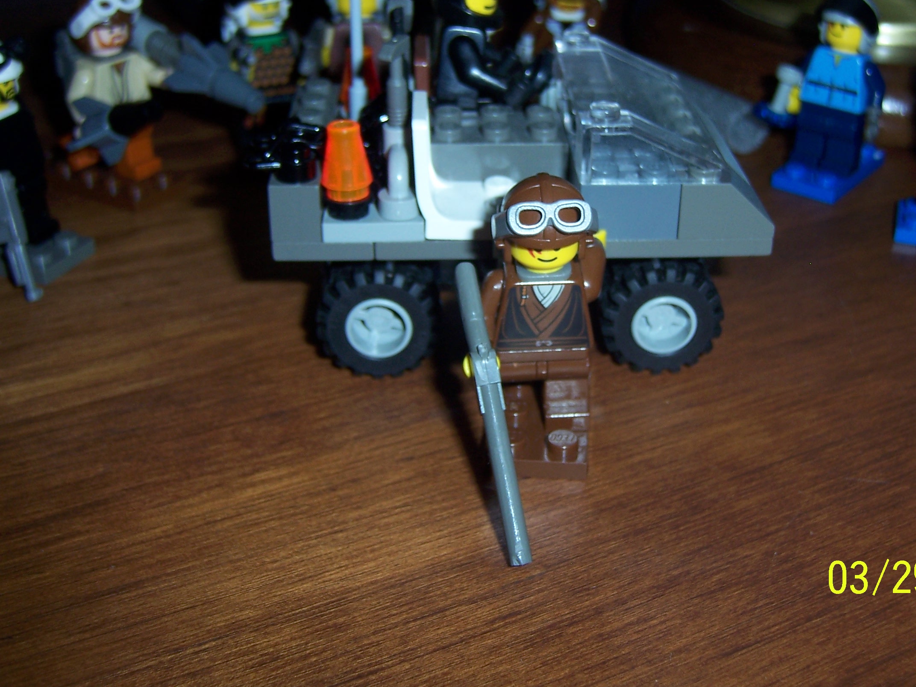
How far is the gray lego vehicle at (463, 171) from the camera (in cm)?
20.4
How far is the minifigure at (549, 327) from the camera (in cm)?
17.3
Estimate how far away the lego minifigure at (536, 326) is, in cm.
17.3
